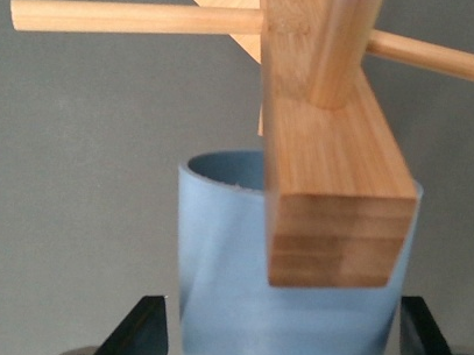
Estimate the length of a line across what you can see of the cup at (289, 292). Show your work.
Actual size: about 6.8 cm
Endpoints: (179, 292), (401, 292)
Size in the image = 401 - 179 = 222 px
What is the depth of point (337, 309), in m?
0.120
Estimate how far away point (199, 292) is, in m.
0.130
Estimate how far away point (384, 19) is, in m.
0.411
